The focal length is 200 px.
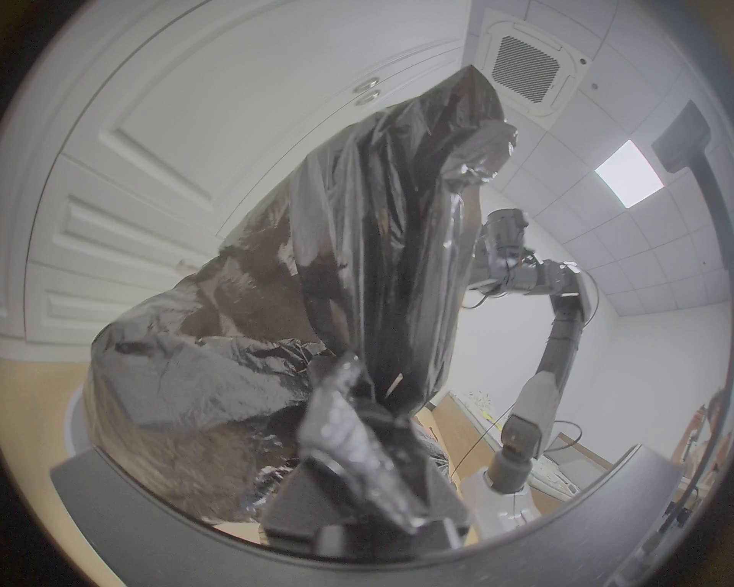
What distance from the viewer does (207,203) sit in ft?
1.110

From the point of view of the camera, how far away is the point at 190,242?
353 mm

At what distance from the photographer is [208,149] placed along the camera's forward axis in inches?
10.28

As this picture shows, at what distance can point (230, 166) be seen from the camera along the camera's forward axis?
12.86 inches

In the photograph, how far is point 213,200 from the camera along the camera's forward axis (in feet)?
1.135

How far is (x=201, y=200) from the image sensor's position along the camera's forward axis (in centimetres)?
32.1

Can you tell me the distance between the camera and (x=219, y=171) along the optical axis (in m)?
0.313
